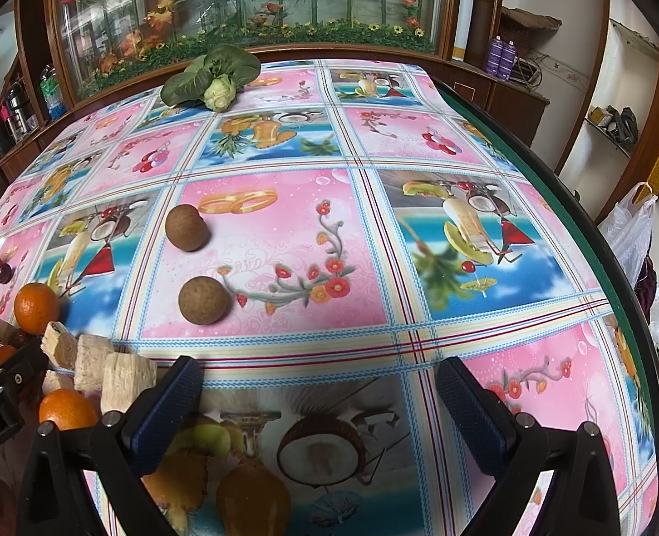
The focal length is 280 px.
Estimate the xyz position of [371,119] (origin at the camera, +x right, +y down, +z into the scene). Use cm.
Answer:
(4.7, -16.5, 27.7)

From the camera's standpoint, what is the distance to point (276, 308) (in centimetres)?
12.9

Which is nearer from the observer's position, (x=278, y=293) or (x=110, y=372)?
(x=110, y=372)

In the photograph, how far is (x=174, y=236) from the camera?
0.441ft

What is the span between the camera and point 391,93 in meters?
0.35

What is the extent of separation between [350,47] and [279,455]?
1.26 metres

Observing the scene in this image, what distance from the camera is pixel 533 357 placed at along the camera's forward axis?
0.372 ft

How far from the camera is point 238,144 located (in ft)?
0.75

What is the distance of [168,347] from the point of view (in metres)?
0.11

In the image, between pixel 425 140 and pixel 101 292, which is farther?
pixel 425 140

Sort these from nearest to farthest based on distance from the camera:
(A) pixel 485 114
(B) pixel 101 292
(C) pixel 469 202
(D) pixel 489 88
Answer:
1. (B) pixel 101 292
2. (C) pixel 469 202
3. (A) pixel 485 114
4. (D) pixel 489 88

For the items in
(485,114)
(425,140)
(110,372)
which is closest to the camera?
(110,372)

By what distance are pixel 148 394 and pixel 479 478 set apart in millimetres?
132

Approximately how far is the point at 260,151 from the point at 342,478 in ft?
0.77

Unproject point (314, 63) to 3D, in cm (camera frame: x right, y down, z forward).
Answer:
(-2.1, -34.4, 37.8)

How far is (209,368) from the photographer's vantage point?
0.353ft

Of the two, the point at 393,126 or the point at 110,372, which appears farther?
the point at 393,126

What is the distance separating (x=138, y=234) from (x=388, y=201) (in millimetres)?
171

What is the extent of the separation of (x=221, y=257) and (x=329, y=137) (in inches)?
6.28

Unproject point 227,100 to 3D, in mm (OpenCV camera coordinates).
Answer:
(-121, -206, 280)

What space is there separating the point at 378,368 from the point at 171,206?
0.557ft

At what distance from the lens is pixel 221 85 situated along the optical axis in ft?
0.89

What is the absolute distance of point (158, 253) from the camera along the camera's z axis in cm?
14.6
